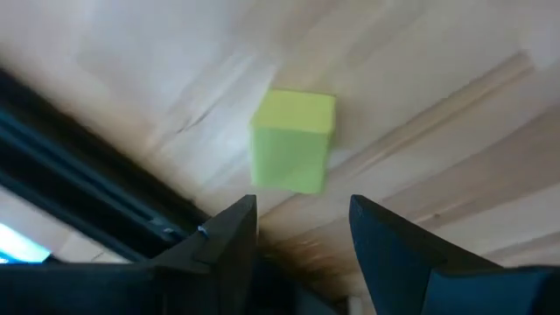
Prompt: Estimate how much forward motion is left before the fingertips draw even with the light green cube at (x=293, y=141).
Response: 1.2 cm

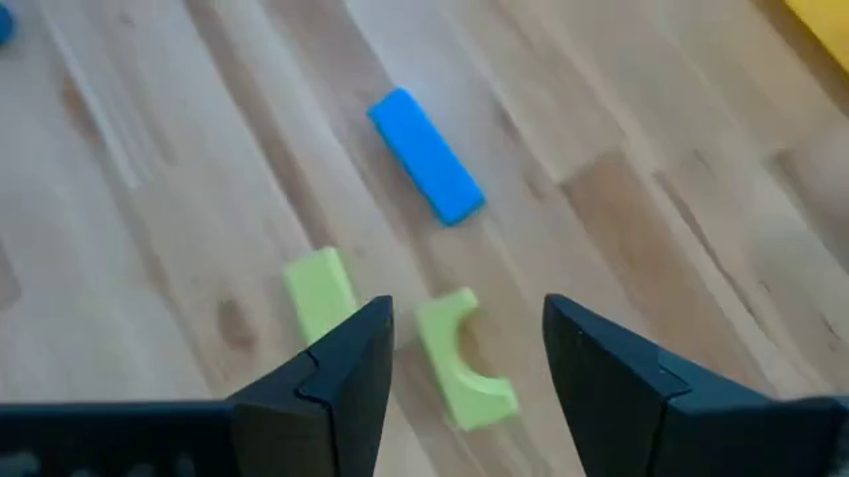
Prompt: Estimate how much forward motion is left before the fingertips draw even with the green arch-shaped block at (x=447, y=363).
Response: 7.2 cm

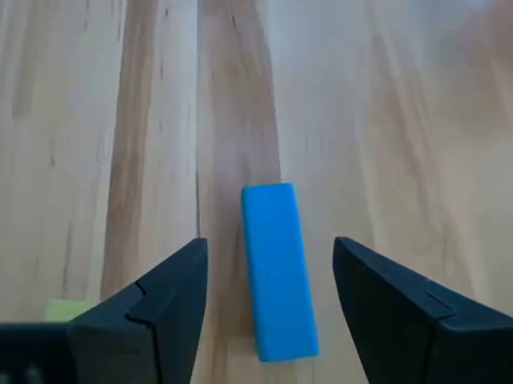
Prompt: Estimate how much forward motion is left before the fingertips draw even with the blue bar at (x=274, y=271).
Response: 3.1 cm

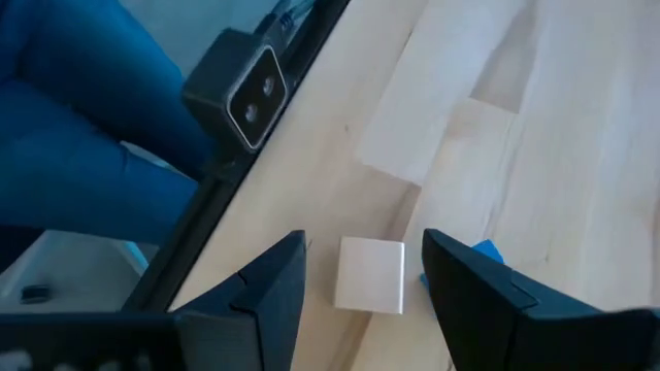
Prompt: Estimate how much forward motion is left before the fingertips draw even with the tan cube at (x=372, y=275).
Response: 2.6 cm

